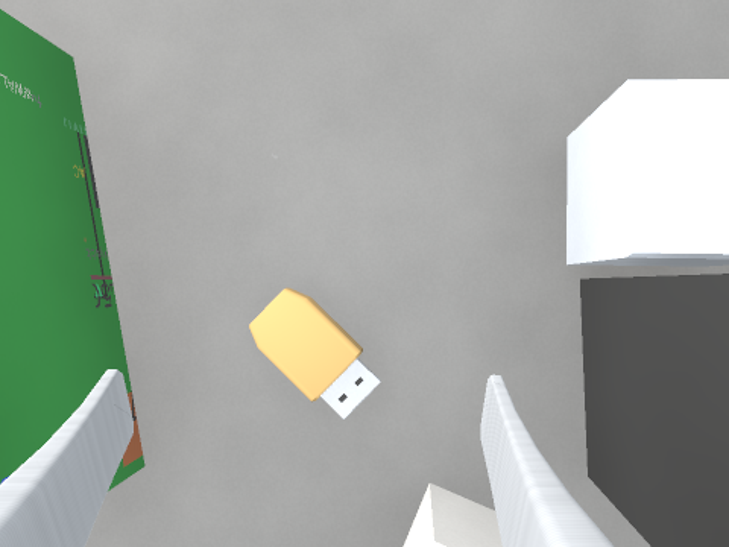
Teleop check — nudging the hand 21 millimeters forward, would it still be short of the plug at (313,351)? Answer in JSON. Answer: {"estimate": true}
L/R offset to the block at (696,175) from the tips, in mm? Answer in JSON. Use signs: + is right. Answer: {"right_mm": 76}
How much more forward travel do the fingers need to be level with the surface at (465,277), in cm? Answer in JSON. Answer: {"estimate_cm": 5.2}
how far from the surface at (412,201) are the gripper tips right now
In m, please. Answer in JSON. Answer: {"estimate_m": 0.070}
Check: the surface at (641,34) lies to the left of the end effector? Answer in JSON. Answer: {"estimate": false}
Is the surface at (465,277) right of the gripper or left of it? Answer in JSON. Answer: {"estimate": "right"}
